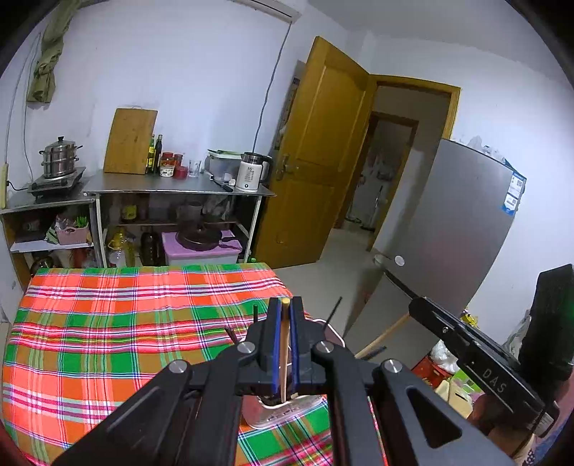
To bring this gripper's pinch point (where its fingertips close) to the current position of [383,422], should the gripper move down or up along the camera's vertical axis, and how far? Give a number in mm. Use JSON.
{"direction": "down", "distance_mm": 23}

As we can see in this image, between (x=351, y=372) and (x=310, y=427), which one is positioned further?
(x=310, y=427)

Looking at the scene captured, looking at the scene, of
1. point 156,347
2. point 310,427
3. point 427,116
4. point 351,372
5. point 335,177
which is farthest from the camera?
point 427,116

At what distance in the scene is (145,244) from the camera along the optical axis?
1.376 meters

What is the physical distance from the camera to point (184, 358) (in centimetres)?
33.1

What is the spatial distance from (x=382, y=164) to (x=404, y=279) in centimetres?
308.0

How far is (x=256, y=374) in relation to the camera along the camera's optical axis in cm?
7.0

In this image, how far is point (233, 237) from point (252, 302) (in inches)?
43.01

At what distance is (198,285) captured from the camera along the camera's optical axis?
0.527 metres

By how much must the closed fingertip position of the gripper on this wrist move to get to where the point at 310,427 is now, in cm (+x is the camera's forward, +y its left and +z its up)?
(14.4, -4.5, -26.8)

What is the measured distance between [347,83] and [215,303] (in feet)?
5.777

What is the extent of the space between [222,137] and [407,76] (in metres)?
1.614

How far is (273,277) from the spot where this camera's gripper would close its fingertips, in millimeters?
528

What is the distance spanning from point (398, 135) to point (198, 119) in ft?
9.574

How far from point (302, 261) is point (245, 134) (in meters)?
1.280

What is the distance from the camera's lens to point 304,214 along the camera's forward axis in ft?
6.012

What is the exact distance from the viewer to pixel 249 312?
47.9 cm

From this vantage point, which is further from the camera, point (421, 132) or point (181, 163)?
point (421, 132)

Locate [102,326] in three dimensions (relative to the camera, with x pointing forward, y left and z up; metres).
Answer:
(0.305, 0.359, -0.158)

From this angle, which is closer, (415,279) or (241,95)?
(415,279)

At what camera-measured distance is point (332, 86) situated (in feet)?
4.209

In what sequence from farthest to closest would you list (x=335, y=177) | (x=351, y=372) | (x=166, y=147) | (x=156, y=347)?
(x=335, y=177) > (x=166, y=147) > (x=156, y=347) > (x=351, y=372)

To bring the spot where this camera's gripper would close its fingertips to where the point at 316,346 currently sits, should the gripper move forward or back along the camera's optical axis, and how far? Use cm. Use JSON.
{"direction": "back", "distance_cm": 5.2}

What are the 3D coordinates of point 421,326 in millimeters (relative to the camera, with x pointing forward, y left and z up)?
(914, -705, -408)

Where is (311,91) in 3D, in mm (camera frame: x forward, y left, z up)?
(1240, -196, 1067)

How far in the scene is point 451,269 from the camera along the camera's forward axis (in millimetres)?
794

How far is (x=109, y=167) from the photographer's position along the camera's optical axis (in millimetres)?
1039
